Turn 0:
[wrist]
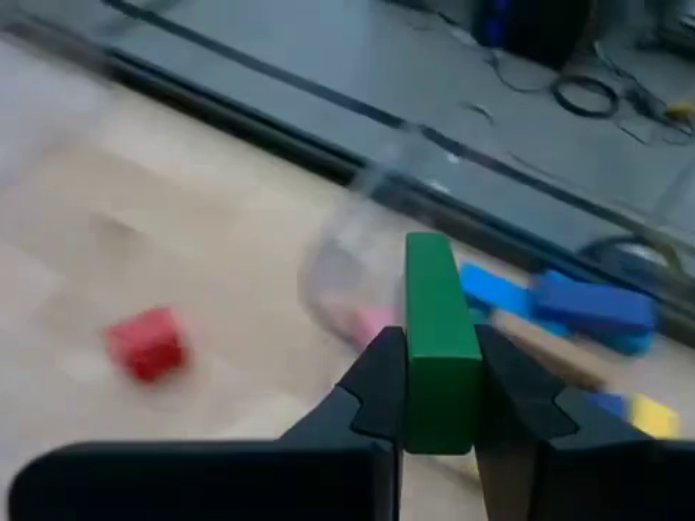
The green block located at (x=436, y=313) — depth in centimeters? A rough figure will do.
10

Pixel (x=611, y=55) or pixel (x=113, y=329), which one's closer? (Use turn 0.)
pixel (x=113, y=329)

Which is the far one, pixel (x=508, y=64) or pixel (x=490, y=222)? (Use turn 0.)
pixel (x=508, y=64)

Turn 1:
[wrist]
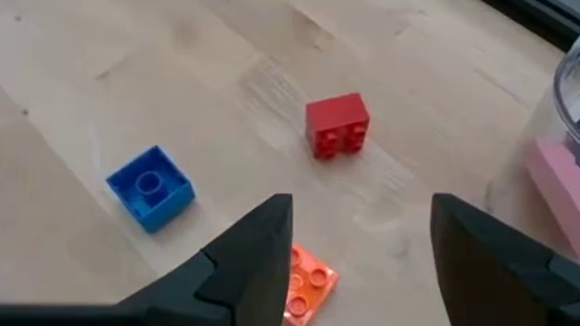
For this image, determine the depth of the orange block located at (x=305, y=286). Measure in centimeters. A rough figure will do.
22

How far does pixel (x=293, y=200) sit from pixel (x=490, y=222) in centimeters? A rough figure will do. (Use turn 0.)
15

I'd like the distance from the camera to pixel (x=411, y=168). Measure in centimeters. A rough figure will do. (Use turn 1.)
28

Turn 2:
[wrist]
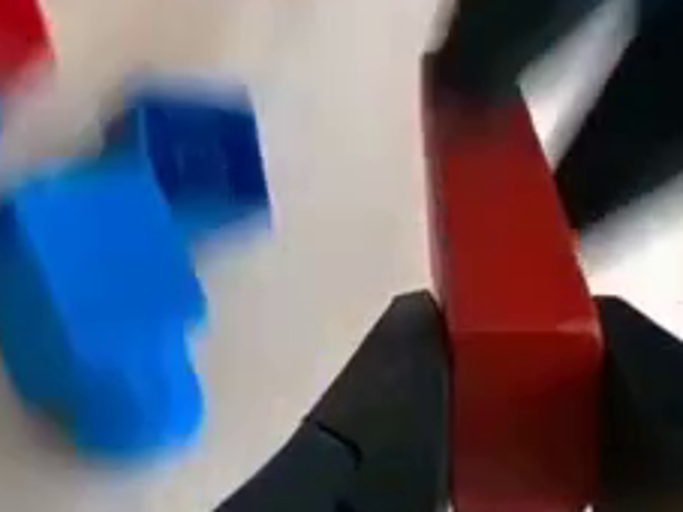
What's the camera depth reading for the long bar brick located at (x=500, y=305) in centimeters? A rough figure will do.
9

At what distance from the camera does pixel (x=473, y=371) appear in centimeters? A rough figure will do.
9

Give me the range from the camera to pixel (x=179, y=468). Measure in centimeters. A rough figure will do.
22

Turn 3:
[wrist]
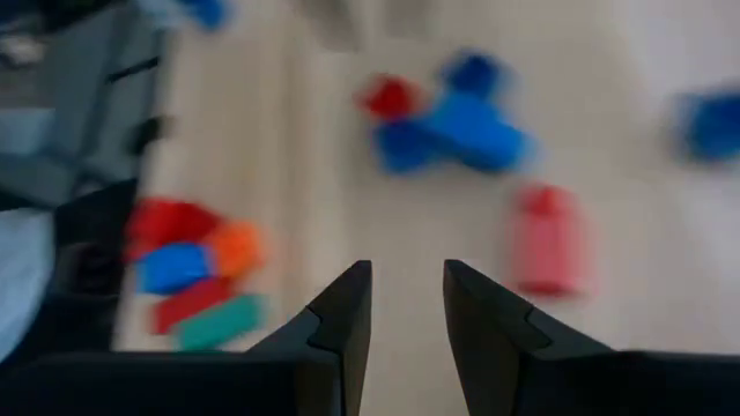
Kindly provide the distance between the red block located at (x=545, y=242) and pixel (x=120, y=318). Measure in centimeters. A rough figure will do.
34

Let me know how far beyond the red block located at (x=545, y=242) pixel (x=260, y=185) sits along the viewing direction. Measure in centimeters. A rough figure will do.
13

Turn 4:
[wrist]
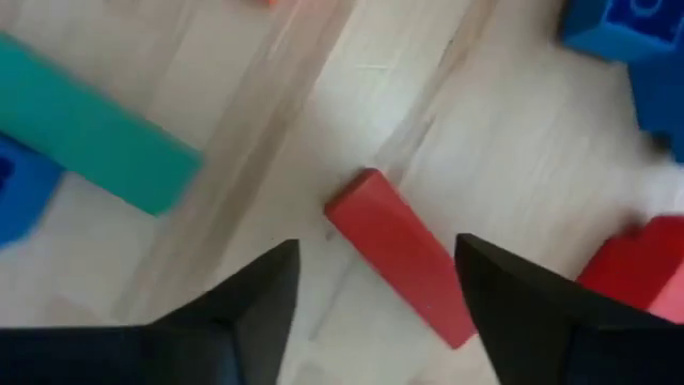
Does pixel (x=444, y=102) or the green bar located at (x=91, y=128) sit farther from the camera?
pixel (x=444, y=102)

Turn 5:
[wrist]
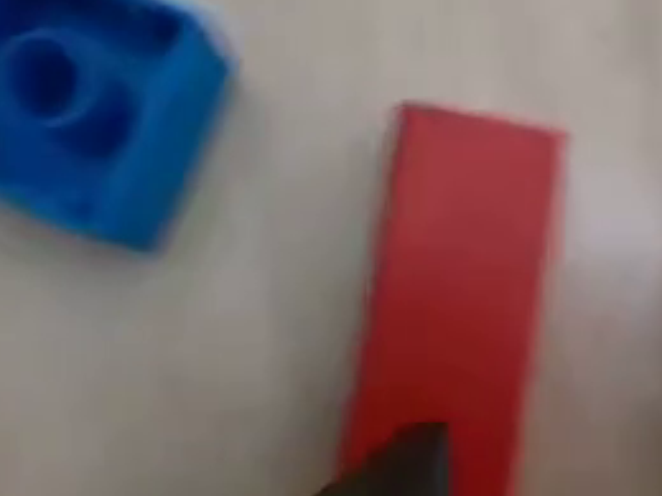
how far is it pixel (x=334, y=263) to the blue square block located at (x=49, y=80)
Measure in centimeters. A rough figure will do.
4

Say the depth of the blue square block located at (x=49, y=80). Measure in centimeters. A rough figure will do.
12

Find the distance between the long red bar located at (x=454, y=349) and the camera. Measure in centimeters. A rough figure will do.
11

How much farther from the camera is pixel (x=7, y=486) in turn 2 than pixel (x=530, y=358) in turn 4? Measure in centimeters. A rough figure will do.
13

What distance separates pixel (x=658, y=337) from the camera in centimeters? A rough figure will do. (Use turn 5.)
12

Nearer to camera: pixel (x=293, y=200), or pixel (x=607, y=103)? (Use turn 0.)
pixel (x=293, y=200)

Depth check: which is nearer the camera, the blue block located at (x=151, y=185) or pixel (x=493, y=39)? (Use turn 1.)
blue block located at (x=151, y=185)

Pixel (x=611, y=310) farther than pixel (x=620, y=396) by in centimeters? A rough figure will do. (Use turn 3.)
15

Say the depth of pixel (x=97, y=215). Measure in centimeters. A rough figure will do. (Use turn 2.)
20

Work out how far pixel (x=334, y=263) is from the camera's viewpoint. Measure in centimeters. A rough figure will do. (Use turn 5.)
13

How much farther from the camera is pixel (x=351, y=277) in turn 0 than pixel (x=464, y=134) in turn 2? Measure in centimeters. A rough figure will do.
20

